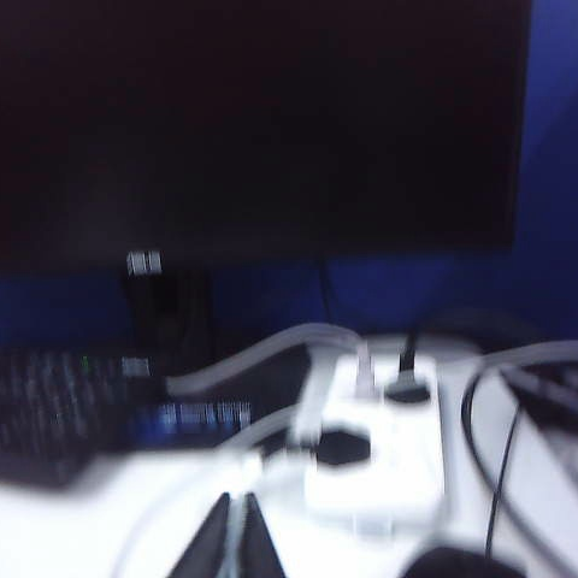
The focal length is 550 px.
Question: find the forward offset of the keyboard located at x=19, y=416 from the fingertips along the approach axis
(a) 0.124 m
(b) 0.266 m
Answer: b

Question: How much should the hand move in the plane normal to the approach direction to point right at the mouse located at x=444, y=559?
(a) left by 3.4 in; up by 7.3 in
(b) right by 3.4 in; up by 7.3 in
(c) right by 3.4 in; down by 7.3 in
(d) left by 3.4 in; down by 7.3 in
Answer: c

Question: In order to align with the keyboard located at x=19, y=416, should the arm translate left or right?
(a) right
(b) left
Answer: b

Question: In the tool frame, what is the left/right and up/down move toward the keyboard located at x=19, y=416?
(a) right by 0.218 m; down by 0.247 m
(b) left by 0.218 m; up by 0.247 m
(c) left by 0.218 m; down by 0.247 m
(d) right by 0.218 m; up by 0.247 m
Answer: c

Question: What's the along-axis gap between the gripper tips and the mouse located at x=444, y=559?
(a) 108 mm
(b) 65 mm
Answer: a

